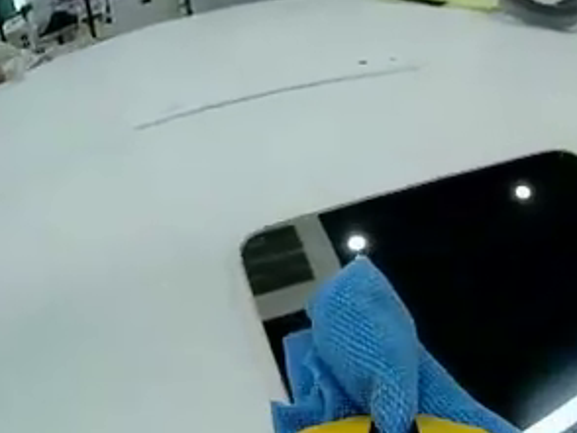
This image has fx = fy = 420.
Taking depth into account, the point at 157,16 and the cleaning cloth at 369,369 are 273.5 cm apart.
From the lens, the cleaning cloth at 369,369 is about 10.9 cm away.
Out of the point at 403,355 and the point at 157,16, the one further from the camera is the point at 157,16.
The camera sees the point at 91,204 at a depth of 27.6 cm.
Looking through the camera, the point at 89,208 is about 27.3 cm away.
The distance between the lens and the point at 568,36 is 51.7 cm.
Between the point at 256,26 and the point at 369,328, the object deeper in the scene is the point at 256,26.
